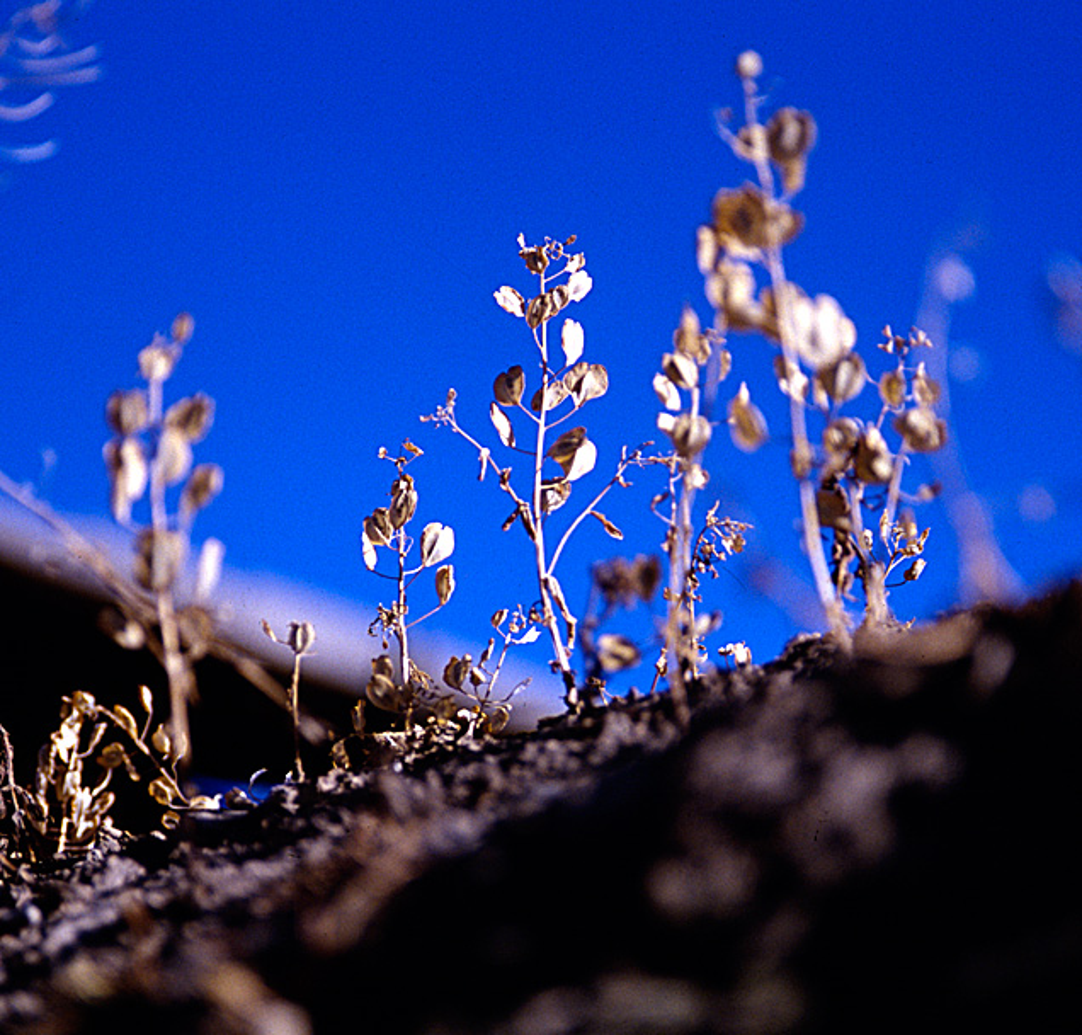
From the lens, the white seed pod near <746, 421> is about 14.1 cm away.
The longest visible dimension of the sunlit stem near <793, 363> is 6.5 cm.
